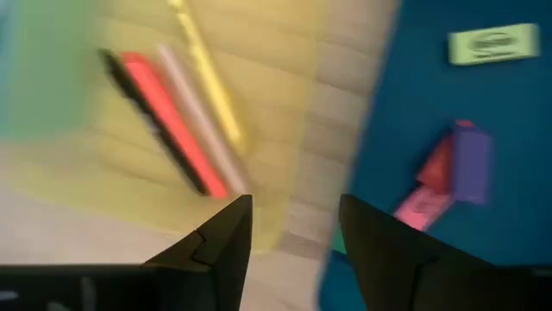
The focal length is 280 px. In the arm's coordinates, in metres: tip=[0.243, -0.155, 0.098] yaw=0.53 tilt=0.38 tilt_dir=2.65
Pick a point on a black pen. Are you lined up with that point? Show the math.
Black pen: pixel (129, 89)
Where the gripper would land: (317, 175)
Gap right in the image ≈ -0.152 m
Gap up in the image ≈ 0.067 m
Image right, in the arm's axes = (cos(yaw), sin(yaw)) = (cos(0.53), sin(0.53)) = (0.863, 0.506)
Image up, in the arm's axes = (-sin(yaw), cos(yaw)) = (-0.506, 0.863)
Move = gap right · image right + gap up · image up = -0.152 · (0.863, 0.506) + 0.067 · (-0.506, 0.863) = (-0.165, -0.019) m
New position = tip + move = (0.243, -0.155) + (-0.165, -0.019) = (0.078, -0.174) m
Distance to move = √((-0.165)² + (-0.019)²) = 0.166 m
Lined up (within 0.02 m)? 0.166 ≥ 0.02, so no
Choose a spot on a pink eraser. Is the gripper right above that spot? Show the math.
Pink eraser: pixel (426, 203)
Where the gripper would land: (317, 175)
Gap right in the image ≈ 0.076 m
Gap up in the image ≈ -0.017 m
Image right, in the arm's axes = (cos(yaw), sin(yaw)) = (cos(0.53), sin(0.53)) = (0.863, 0.506)
Image up, in the arm's axes = (-sin(yaw), cos(yaw)) = (-0.506, 0.863)
Move = gap right · image right + gap up · image up = 0.076 · (0.863, 0.506) + (-0.017) · (-0.506, 0.863) = (0.074, 0.024) m
New position = tip + move = (0.243, -0.155) + (0.074, 0.024) = (0.317, -0.131) m
Distance to move = √(0.074² + 0.024²) = 0.078 m
Lined up (within 0.02 m)? 0.078 ≥ 0.02, so no
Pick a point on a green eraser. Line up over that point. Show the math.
Green eraser: pixel (509, 42)
Where the gripper would land: (317, 175)
Gap right in the image ≈ 0.123 m
Gap up in the image ≈ 0.090 m
Image right, in the arm's axes = (cos(yaw), sin(yaw)) = (cos(0.53), sin(0.53)) = (0.863, 0.506)
Image up, in the arm's axes = (-sin(yaw), cos(yaw)) = (-0.506, 0.863)
Move = gap right · image right + gap up · image up = 0.123 · (0.863, 0.506) + 0.090 · (-0.506, 0.863) = (0.061, 0.140) m
New position = tip + move = (0.243, -0.155) + (0.061, 0.140) = (0.304, -0.015) m
Distance to move = √(0.061² + 0.140²) = 0.153 m
Lined up to begin with (within 0.02 m)? 0.153 ≥ 0.02, so no
